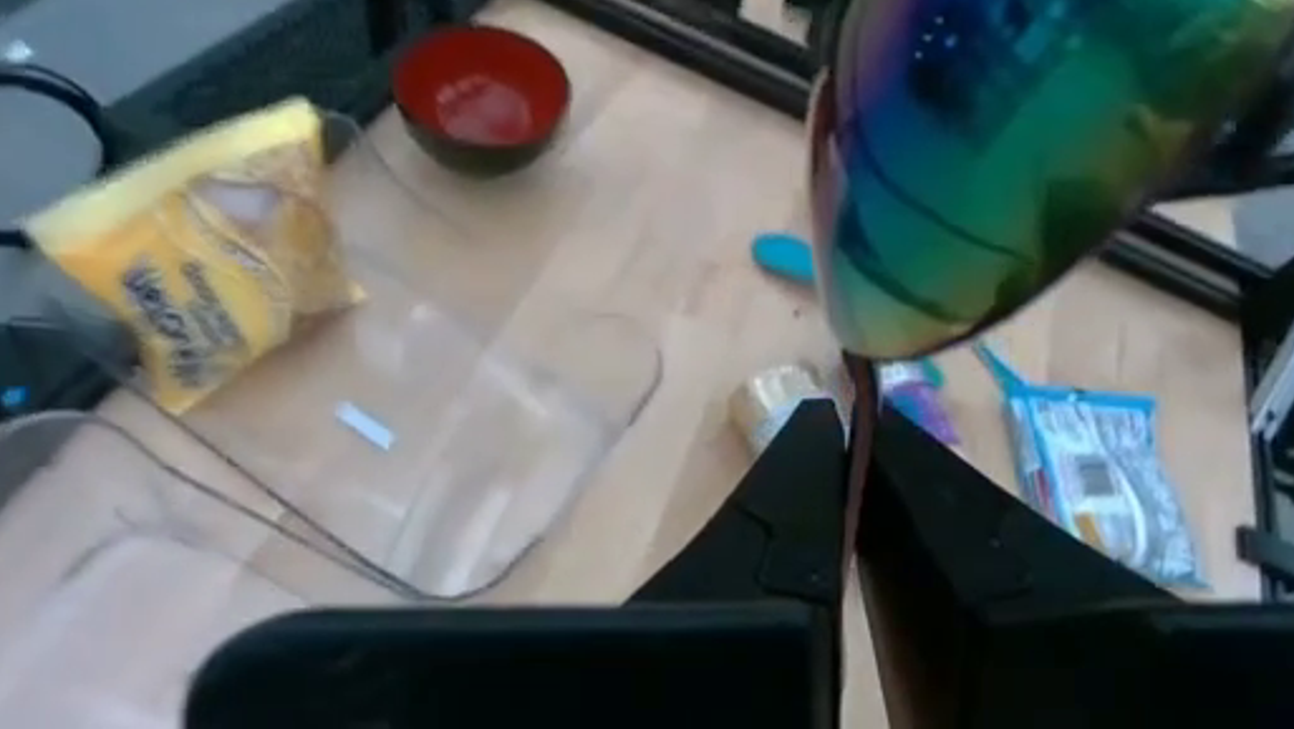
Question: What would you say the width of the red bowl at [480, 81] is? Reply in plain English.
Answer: Looks like 11.1 centimetres.

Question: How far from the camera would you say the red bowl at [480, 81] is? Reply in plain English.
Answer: I'd estimate 57.5 centimetres.

